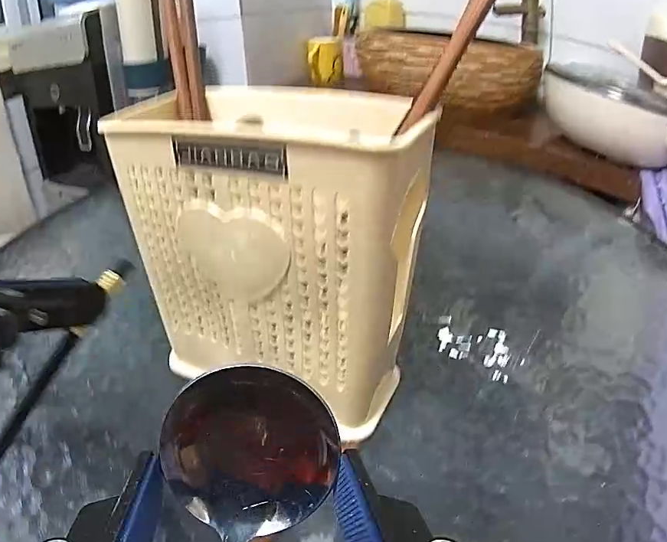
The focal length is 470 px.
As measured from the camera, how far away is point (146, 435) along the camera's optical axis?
23.3cm

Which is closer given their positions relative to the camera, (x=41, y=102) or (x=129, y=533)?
(x=129, y=533)

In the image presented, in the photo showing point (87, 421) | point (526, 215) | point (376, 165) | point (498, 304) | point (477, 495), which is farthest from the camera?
point (526, 215)

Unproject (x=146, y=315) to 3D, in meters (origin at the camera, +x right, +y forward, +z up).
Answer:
(-0.136, 0.324, -0.031)

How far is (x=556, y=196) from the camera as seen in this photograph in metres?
0.544

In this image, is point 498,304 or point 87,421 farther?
point 498,304

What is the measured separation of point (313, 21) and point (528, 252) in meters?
0.973

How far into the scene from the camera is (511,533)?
0.621 feet

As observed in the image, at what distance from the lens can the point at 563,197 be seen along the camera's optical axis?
0.539 meters

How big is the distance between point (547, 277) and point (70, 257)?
43.5 centimetres

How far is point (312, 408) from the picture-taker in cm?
11.6

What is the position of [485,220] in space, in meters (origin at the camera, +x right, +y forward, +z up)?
(0.157, 0.470, 0.055)

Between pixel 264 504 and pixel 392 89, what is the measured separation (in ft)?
2.780

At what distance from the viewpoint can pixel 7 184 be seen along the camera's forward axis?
3.157ft

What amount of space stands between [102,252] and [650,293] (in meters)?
0.518

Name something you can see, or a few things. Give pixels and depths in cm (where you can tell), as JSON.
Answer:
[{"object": "cream perforated utensil holder", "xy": [278, 259], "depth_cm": 19.1}, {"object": "glass table", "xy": [592, 420]}]

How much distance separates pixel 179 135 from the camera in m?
0.178

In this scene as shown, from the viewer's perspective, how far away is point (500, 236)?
440 millimetres
